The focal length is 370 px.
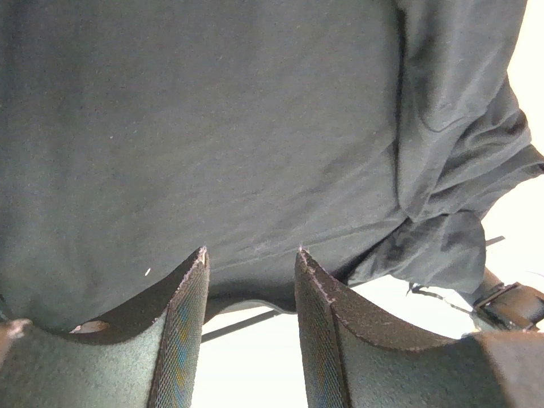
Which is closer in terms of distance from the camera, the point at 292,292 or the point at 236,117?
the point at 236,117

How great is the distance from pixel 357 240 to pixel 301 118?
20.1 cm

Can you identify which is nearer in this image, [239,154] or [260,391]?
[239,154]

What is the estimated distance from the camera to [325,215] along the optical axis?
34.9cm

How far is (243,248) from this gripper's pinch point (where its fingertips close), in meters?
0.18

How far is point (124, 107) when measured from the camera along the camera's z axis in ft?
0.63

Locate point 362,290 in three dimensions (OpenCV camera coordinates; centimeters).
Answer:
(12.3, 11.8, 50.7)

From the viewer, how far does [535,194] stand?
0.58 metres

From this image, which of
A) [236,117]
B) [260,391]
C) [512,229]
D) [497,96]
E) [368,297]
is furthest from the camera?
[512,229]

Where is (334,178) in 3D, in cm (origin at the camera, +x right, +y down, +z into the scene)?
(5.3, -2.2, 31.8)

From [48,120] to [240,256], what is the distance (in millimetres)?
195

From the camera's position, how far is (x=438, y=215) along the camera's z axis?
0.46m

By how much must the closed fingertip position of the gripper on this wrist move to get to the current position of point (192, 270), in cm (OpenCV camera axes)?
(-1.6, 0.0, -3.4)

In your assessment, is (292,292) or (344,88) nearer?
(344,88)

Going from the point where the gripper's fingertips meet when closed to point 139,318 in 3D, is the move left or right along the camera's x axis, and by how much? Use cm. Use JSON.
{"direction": "left", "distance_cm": 2.0}

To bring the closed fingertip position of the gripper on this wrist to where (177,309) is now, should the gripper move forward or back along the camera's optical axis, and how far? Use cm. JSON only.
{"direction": "back", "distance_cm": 6.3}

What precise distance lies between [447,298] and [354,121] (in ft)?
1.65

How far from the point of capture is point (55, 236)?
224 millimetres

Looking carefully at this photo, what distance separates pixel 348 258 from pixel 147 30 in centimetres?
33.1

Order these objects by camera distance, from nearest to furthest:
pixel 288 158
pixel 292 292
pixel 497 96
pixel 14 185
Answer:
pixel 14 185, pixel 288 158, pixel 497 96, pixel 292 292

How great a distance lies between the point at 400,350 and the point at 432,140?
0.34 meters

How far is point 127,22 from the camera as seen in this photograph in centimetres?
16.7

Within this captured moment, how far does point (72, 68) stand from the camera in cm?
16.8

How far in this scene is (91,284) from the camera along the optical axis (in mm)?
266

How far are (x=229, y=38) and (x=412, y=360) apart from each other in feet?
0.62

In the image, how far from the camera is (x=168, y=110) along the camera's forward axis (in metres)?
0.20

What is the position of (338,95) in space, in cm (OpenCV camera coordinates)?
(4.6, -7.5, 25.8)
